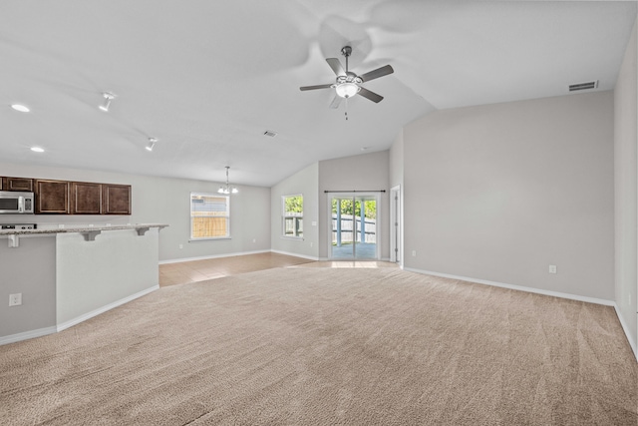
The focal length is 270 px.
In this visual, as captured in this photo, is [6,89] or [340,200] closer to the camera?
[6,89]

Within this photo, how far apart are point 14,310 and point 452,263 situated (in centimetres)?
614

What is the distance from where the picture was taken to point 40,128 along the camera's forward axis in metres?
4.38

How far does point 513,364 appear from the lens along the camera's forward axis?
2.23m

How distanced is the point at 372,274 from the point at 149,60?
495 cm

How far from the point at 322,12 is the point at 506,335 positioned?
12.3ft

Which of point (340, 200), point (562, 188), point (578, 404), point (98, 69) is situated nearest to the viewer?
point (578, 404)

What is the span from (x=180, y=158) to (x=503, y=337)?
6.57 metres

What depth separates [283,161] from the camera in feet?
23.6

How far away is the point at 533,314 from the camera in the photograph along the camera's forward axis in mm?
3359

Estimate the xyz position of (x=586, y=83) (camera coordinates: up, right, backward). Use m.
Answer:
(1.76, 3.63, -3.64)

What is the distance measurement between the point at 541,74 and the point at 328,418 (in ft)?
15.1

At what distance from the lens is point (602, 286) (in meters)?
3.80

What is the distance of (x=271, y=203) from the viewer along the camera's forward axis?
9.57 metres

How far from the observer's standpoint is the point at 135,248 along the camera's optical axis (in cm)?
404

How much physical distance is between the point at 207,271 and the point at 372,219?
4898 millimetres

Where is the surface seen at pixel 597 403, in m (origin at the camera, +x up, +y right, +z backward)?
(-1.27, 1.85, -1.79)

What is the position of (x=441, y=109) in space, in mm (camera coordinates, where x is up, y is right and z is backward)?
(2028, 2389, -5258)

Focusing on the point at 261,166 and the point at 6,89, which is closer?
the point at 6,89

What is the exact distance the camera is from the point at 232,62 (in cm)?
324

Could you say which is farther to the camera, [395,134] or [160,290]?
[395,134]

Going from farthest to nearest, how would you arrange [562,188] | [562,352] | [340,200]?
[340,200] > [562,188] > [562,352]

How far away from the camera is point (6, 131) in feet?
14.4
